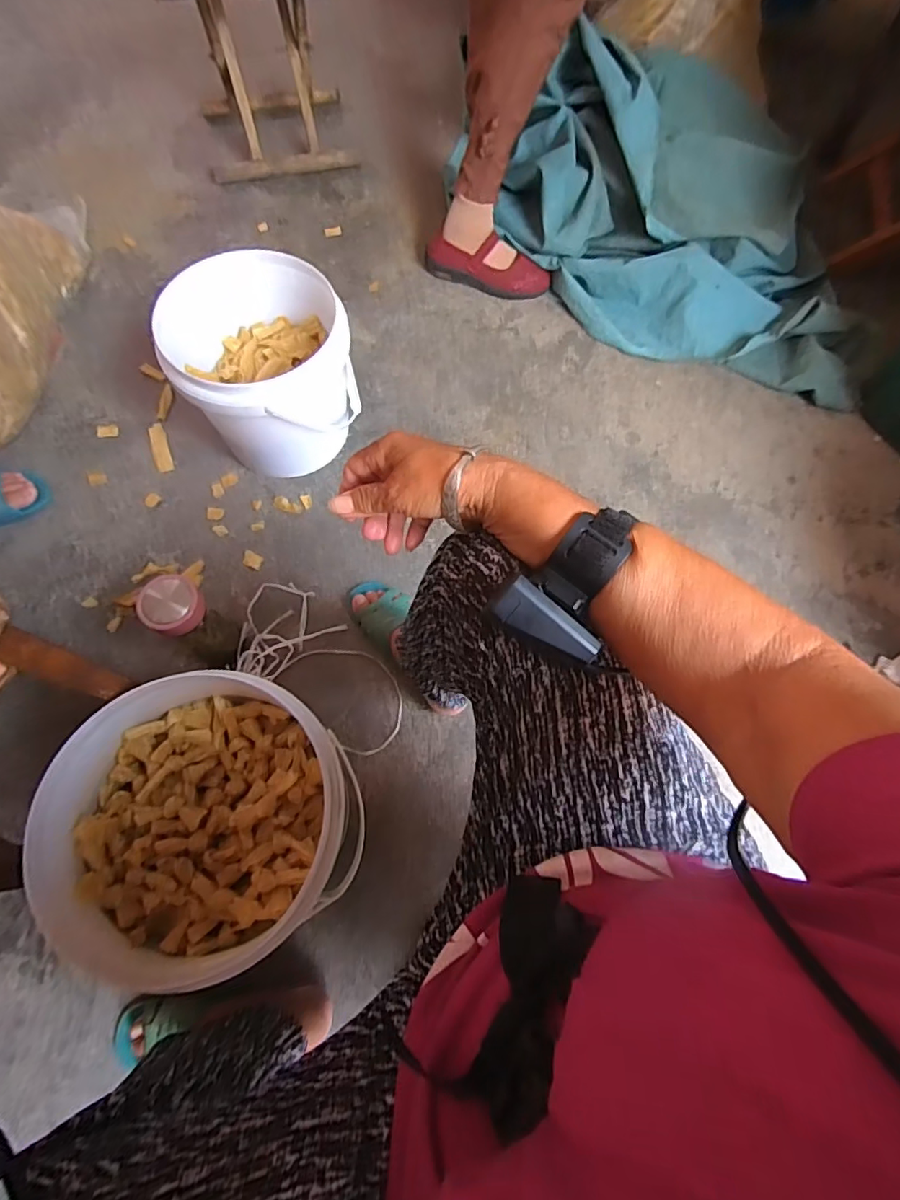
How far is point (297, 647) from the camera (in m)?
0.76
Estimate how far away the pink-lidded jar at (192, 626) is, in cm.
69.6
